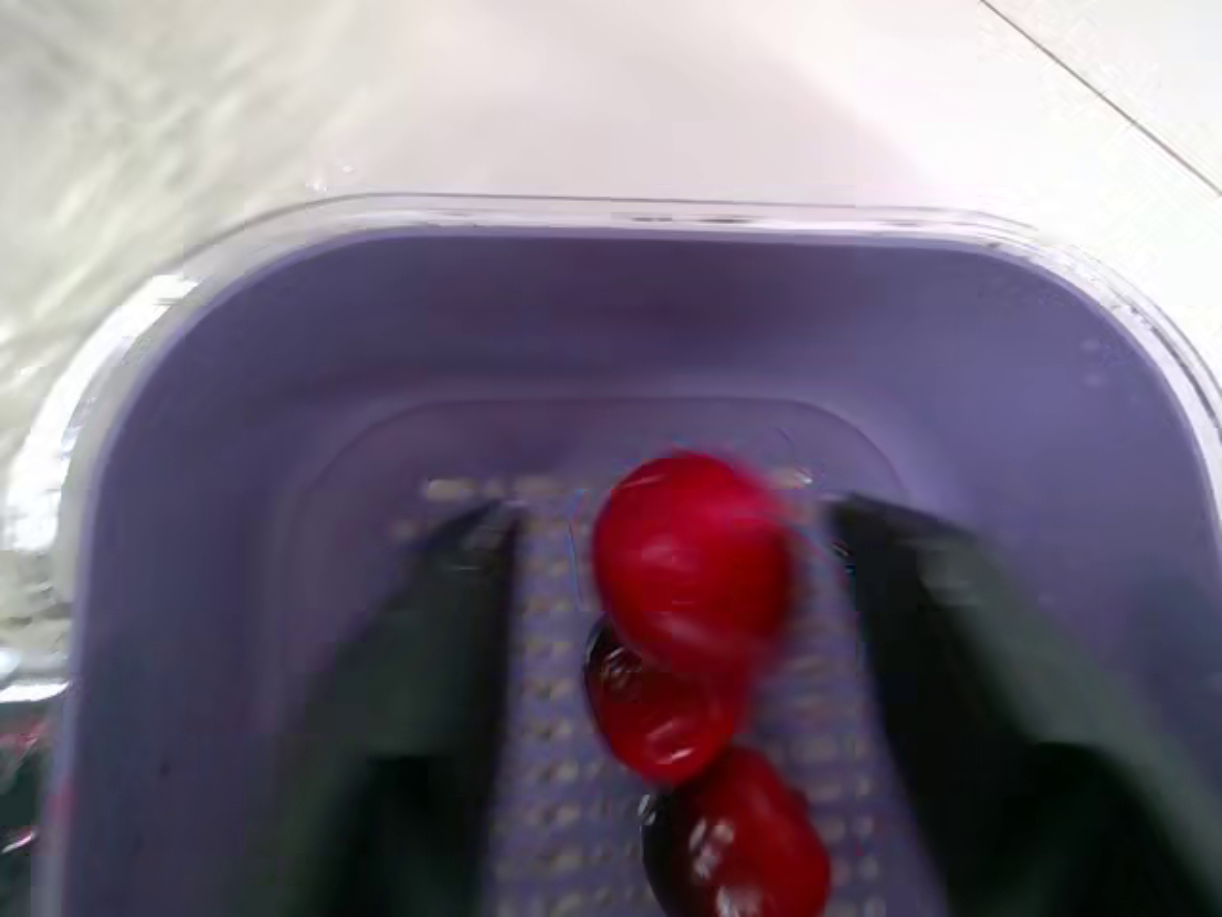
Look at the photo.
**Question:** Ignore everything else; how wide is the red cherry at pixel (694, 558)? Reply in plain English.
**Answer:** Close to 25 mm.

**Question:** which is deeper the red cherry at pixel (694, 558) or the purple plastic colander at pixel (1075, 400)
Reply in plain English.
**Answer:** The more distant is the purple plastic colander.

